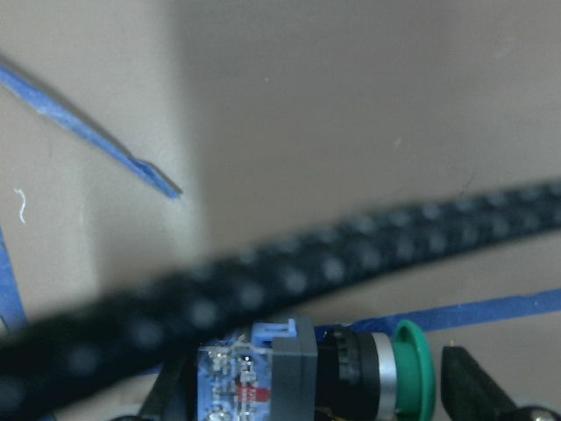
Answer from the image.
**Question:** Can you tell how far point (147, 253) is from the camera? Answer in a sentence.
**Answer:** Point (147, 253) lies at roughly 0.149 meters from the camera.

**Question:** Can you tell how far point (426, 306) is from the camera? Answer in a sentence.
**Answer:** Point (426, 306) lies at roughly 0.161 meters from the camera.

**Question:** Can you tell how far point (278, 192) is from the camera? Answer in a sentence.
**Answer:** Point (278, 192) lies at roughly 0.148 meters from the camera.

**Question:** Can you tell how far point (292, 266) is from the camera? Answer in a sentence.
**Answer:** Point (292, 266) lies at roughly 0.152 meters from the camera.

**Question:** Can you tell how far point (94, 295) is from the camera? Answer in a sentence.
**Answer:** Point (94, 295) lies at roughly 0.150 meters from the camera.

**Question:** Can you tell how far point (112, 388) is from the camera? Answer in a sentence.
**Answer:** Point (112, 388) lies at roughly 0.157 meters from the camera.

